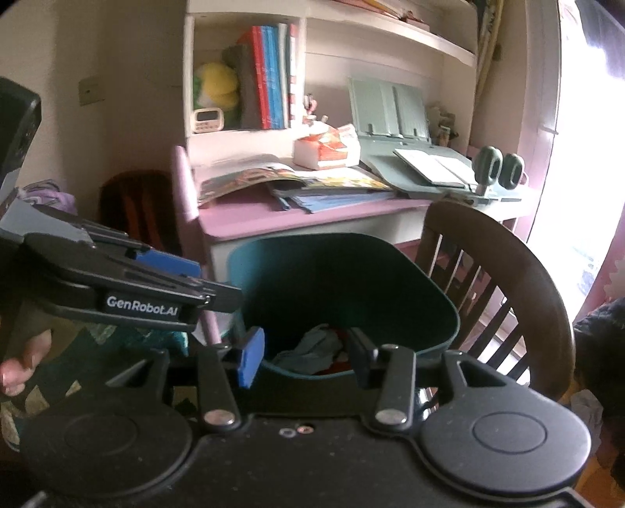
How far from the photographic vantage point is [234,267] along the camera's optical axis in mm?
329

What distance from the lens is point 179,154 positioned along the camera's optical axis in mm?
517

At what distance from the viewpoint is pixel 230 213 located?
0.434 m

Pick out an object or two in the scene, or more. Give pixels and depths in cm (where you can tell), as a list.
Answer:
- grey bag [316,346]
- bin [344,281]: 43.0 cm

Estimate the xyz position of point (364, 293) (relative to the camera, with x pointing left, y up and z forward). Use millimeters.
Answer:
(-82, -40, 424)

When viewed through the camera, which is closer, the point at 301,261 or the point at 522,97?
the point at 301,261

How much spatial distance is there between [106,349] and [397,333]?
0.703 metres

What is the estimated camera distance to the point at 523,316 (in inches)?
11.69

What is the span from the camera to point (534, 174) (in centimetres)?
90.8

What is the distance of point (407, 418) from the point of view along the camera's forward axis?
0.182ft

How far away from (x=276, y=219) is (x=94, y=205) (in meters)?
0.695

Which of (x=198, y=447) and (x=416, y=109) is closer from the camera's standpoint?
(x=198, y=447)

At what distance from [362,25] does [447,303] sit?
890 millimetres

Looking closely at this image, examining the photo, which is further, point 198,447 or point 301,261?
point 301,261

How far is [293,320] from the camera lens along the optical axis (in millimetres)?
436

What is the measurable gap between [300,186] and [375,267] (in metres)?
0.191

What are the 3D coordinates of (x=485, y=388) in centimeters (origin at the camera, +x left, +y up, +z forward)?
(-4.7, -3.3, 6.3)

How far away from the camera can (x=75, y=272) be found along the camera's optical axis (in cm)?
7.7
